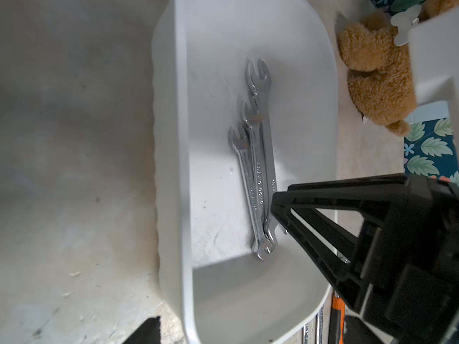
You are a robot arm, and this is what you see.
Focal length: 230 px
The planar move that aligns the end effector with the silver wrench @ (259, 83) is 0.1 centimeters left and 7.7 centimeters up.
The white storage box @ (241, 301) is located 11.4 centimeters from the end effector's fingertips.
The along-axis distance from the fingertips to the silver wrench @ (259, 83) works out to 18.4 centimeters.
